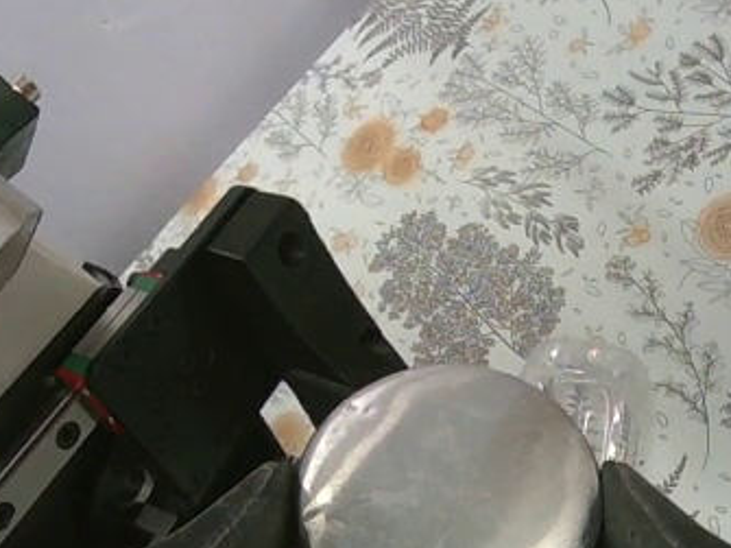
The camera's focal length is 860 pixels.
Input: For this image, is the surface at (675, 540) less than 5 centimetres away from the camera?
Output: no
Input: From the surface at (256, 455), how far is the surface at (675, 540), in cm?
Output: 16.1
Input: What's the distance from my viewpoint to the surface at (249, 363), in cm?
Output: 21.3
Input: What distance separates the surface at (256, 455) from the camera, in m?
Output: 0.243
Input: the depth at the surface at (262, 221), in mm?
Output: 194
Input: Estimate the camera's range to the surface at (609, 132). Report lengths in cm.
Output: 51.1
